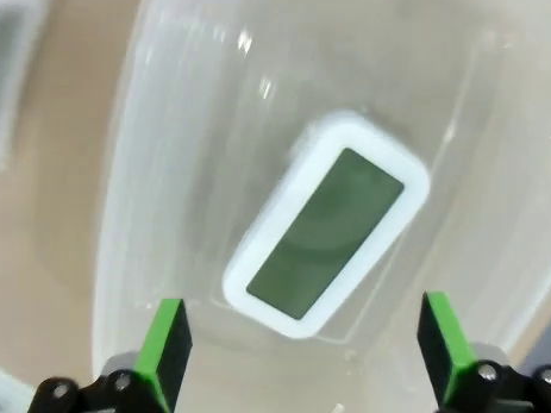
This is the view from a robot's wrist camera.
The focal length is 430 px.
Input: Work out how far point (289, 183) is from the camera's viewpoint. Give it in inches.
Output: About 9.2 inches.
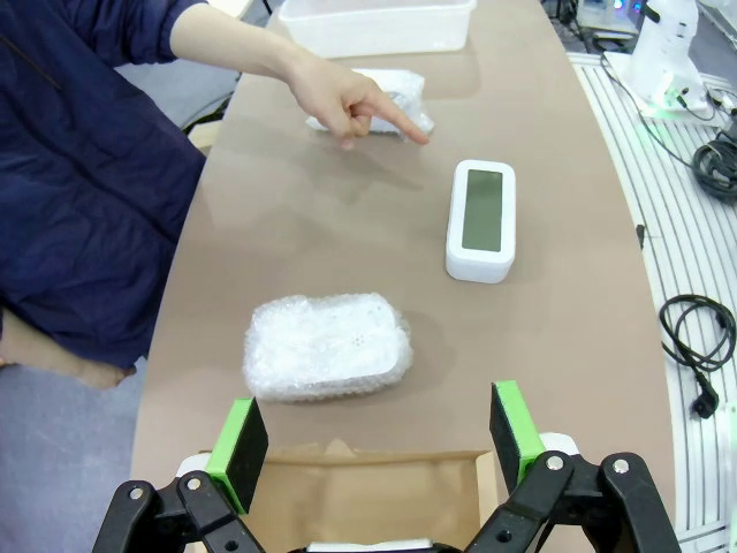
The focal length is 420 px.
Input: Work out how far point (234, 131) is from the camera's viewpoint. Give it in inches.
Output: About 24.2 inches.
